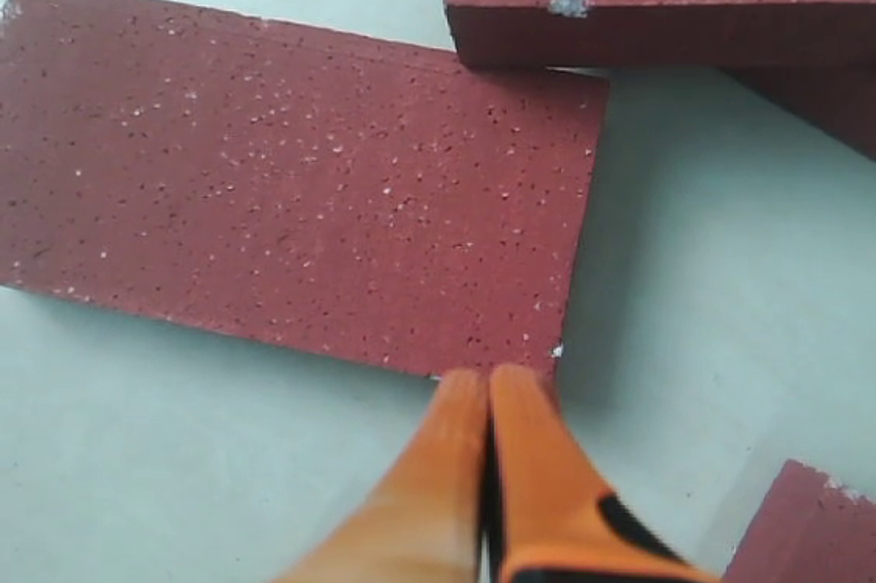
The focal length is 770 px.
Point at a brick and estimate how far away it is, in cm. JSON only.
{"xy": [314, 190], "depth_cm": 27.8}
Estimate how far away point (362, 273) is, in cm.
27.2
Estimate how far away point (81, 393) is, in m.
0.32
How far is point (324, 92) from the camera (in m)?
0.28
